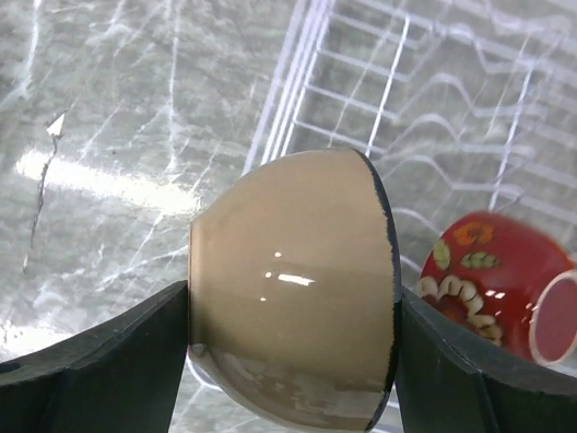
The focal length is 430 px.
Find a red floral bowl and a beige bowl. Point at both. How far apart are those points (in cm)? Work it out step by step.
Red floral bowl: pixel (497, 277), depth ~ 25.0 cm
Beige bowl: pixel (293, 274), depth ~ 12.4 cm
Gap across the image ~ 11.7 cm
Depth gap = 25.0 - 12.4 = 12.6 cm
Straight-line distance = sqrt(gap across the image**2 + depth gap**2) = sqrt(11.7**2 + 12.6**2) = 17.2 cm
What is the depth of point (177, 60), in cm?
34.2
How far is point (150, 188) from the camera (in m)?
0.339
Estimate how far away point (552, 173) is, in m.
0.373
